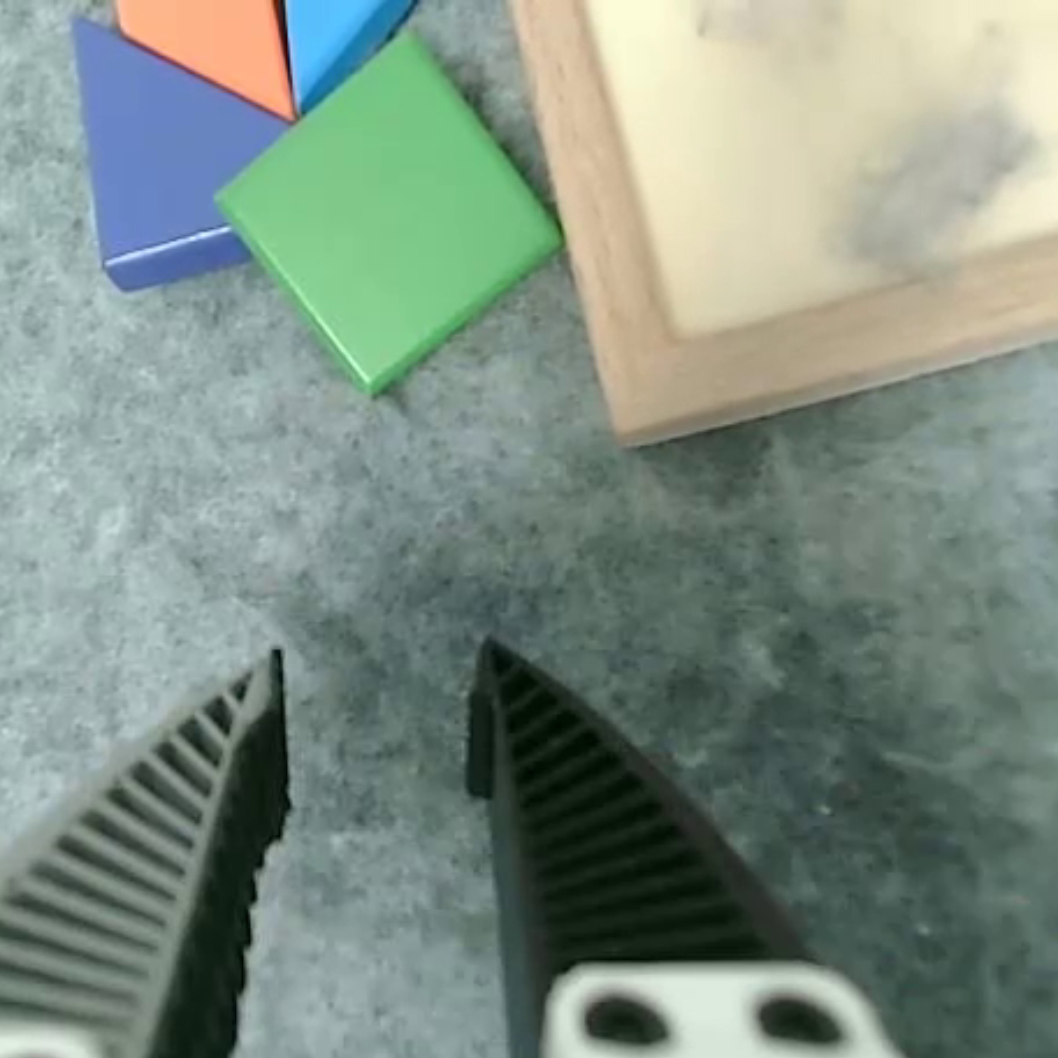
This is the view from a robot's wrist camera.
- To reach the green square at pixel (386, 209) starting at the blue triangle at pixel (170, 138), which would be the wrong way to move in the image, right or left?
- left
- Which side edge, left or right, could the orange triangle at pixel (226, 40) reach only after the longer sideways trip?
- right
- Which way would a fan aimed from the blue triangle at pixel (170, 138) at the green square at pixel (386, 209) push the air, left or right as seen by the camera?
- right
